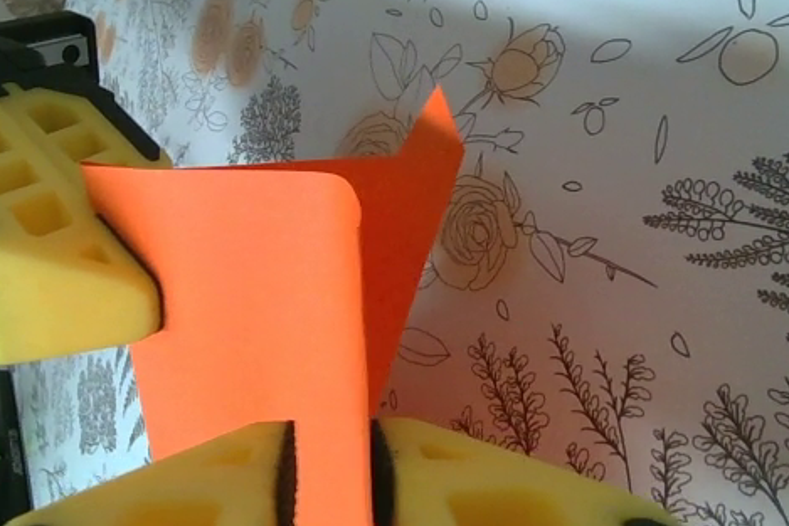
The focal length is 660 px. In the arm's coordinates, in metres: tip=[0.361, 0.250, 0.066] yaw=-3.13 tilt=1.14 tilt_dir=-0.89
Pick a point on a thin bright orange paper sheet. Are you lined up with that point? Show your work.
Thin bright orange paper sheet: at (285, 266)
Where the gripper would land if lowered straight down: (563, 443)
Gap right in the image ≈ -0.006 m
Gap up in the image ≈ 0.027 m
Image right, in the arm's axes = (cos(yaw), sin(yaw)) = (cos(-3.13), sin(-3.13)) = (-1.000, -0.012)
Image up, in the arm's axes = (-sin(yaw), cos(yaw)) = (0.012, -1.000)
Move = gap right * image right + gap up * image up = -0.006 * (-1.000, -0.012) + 0.027 * (0.012, -1.000) = (0.006, -0.027) m
New position = tip + move = (0.361, 0.250) + (0.006, -0.027) = (0.367, 0.223) m
Distance to move = sqrt(0.006^2 + (-0.027)^2) = 0.028 m
Lined up (within 0.02 m)? 0.028 >= 0.02, so no
